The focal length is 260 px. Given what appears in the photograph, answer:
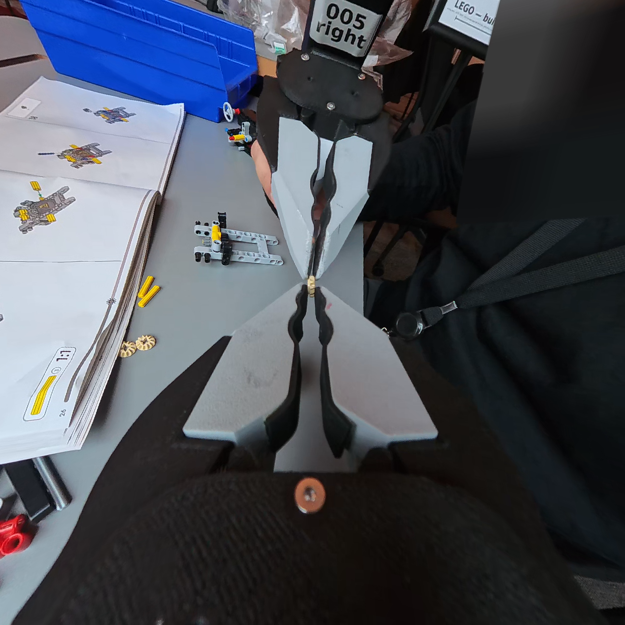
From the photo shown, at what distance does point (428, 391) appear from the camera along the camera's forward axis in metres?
0.075

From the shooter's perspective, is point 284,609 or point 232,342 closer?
point 284,609

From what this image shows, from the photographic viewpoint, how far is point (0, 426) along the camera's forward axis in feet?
0.470

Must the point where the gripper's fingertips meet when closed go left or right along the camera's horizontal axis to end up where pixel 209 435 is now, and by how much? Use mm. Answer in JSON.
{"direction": "left", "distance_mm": 25}

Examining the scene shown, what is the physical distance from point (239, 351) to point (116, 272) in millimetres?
191

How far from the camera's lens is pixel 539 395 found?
0.638 feet

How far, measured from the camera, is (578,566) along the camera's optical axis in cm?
21.2

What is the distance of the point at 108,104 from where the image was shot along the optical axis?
1.301 ft

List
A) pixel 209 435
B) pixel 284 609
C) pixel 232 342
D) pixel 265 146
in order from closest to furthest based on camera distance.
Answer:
pixel 284 609 < pixel 209 435 < pixel 232 342 < pixel 265 146

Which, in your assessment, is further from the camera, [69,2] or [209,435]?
[69,2]

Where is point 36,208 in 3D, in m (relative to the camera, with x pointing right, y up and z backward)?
(-0.252, 0.095, -0.240)

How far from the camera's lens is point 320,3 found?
15.1 centimetres

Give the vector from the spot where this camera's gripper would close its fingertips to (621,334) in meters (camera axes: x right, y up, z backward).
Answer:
(0.192, -0.028, -0.011)

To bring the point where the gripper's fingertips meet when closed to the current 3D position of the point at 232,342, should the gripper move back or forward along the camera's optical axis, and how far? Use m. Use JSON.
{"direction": "back", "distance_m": 0.059}

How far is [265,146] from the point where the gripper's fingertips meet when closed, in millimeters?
88

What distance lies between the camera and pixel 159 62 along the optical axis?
0.397 meters

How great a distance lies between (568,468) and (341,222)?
23.0 cm

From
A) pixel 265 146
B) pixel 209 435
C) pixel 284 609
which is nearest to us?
pixel 284 609

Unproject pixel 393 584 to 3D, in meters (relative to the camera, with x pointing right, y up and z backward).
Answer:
(0.012, -0.041, -0.040)

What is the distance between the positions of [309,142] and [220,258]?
0.139 meters

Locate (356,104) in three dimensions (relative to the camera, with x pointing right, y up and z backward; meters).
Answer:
(0.029, 0.138, -0.174)

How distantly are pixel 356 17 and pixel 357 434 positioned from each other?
0.225 meters

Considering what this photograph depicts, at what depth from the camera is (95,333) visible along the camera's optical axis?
7.25 inches

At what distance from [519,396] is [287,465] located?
0.609 ft

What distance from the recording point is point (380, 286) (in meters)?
0.435

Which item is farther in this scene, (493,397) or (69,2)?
(69,2)

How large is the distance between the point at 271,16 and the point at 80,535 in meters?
0.853
